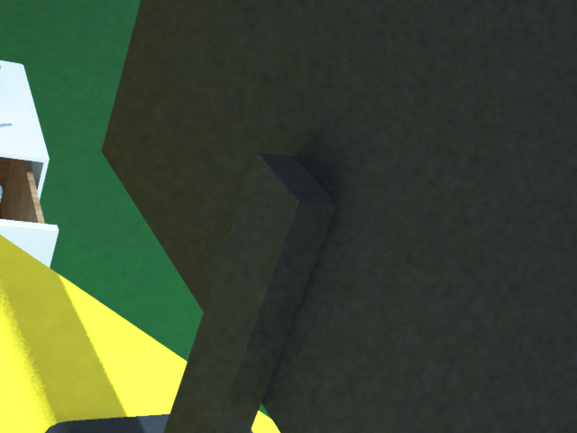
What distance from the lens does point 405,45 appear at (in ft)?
1.737

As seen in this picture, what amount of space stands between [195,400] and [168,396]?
18.9 cm

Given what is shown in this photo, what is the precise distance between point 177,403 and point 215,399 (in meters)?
0.052

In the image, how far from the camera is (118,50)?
4214 millimetres

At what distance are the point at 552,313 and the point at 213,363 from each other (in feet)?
0.844

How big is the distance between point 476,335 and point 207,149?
0.290m

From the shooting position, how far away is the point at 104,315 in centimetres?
90.7

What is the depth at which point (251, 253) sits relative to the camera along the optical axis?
1.972 feet

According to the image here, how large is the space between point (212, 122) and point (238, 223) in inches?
4.51

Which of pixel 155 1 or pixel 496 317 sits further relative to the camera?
pixel 155 1

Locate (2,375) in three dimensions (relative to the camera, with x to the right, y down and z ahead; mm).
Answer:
(-219, 122, 795)

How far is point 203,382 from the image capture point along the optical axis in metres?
0.645

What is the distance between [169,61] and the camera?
0.765 m

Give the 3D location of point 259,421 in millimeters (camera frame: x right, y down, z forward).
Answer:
(-24, 167, 845)

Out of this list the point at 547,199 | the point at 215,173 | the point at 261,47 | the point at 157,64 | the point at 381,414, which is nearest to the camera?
the point at 547,199

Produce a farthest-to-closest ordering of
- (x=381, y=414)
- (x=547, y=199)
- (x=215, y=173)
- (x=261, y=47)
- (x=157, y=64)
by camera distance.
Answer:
(x=157, y=64), (x=215, y=173), (x=261, y=47), (x=381, y=414), (x=547, y=199)

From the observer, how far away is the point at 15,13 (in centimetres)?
422.2

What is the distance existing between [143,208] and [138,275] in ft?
6.582

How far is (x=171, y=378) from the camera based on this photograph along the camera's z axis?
85.8 centimetres

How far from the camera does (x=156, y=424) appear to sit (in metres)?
0.786

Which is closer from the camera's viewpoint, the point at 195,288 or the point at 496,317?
the point at 496,317

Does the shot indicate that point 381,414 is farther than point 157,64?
No

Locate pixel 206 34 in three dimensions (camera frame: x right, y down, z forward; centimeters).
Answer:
(-5.6, -12.5, 71.6)
